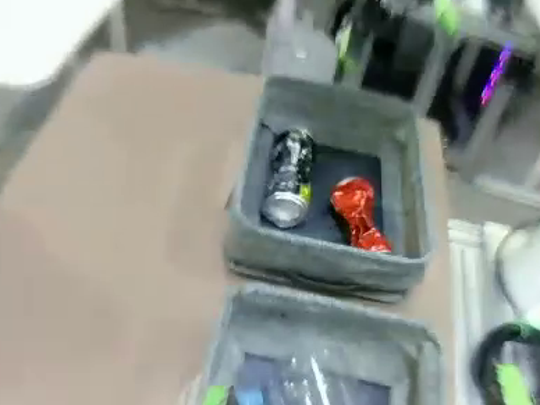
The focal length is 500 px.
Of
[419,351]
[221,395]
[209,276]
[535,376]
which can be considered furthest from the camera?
[535,376]

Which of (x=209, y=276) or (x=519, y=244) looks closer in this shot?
(x=209, y=276)

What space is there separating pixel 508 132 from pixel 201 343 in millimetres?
2235

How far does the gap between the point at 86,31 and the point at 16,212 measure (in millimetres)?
445

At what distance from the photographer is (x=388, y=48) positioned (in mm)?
2262

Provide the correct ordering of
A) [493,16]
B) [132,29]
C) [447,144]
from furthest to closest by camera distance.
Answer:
[132,29]
[447,144]
[493,16]

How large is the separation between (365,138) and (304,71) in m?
1.21

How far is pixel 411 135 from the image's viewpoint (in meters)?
0.68

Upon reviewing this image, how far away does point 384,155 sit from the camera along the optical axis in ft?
2.35

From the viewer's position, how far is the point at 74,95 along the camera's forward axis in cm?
72.6

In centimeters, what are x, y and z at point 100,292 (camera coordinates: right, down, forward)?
(-18.6, 9.6, 52.5)

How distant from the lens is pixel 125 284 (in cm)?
53.7

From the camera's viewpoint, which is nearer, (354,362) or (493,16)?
(354,362)

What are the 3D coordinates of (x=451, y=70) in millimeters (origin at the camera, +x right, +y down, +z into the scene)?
(808, -607, 2121)

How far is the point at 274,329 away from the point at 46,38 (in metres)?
0.70

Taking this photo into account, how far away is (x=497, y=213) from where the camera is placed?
1943 mm

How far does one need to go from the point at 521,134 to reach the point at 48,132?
7.492 feet

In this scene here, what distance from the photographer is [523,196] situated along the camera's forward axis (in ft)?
6.62

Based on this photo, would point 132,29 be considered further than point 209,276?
Yes

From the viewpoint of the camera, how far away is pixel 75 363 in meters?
0.47

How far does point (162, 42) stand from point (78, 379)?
6.807ft

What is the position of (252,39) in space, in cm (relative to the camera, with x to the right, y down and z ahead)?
(-8.4, -79.7, 238.0)

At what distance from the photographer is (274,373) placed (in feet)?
1.60
